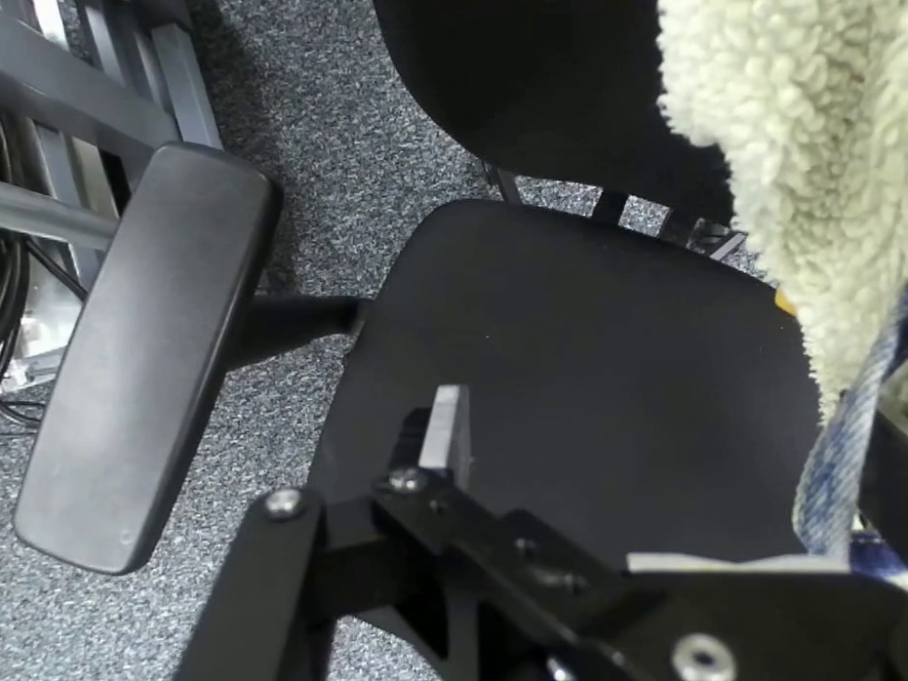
Give the true size of the armrest along its longest axis. In cm, please. Leave out the unit.
=> 24
How wide should I open the fingers to get around the armrest? In cm, please. Leave out the unit.
=> 8
Camera-to-armrest range? In cm, please. Leave out the unit.
=> 36
